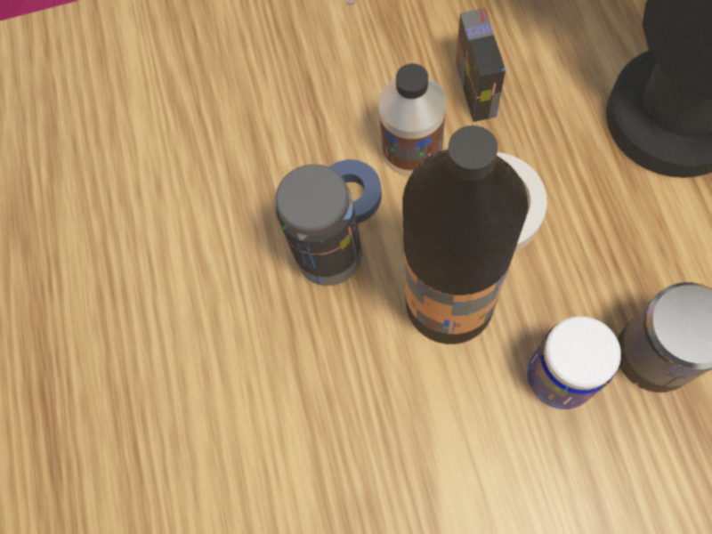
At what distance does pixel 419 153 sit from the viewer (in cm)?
74.3

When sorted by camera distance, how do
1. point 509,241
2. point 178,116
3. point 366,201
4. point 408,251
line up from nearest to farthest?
1. point 509,241
2. point 408,251
3. point 366,201
4. point 178,116

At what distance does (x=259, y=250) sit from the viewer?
774mm

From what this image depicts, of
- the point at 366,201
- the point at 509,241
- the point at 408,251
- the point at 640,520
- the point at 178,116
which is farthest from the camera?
the point at 178,116

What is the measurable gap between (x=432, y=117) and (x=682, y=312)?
0.28 metres

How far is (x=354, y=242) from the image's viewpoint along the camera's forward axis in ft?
2.27

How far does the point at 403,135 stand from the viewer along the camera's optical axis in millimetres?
711

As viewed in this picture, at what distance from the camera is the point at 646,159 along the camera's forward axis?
0.76 meters

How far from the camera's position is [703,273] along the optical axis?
0.73 metres

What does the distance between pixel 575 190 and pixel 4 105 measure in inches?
25.61

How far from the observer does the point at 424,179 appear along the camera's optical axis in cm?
49.9

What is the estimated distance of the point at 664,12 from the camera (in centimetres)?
61.9

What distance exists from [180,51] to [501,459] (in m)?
0.58

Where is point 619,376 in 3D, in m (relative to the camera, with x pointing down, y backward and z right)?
(0.104, -0.701, 0.250)

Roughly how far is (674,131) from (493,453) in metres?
0.37

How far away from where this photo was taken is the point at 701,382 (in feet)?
2.28

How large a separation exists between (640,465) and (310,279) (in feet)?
1.16

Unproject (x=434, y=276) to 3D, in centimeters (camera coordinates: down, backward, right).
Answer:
(0.7, -55.3, 5.9)

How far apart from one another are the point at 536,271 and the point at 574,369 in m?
0.16

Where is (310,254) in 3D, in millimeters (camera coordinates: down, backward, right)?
(-12, -667, -41)

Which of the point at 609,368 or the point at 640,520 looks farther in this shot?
the point at 640,520

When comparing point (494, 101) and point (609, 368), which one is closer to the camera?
point (609, 368)
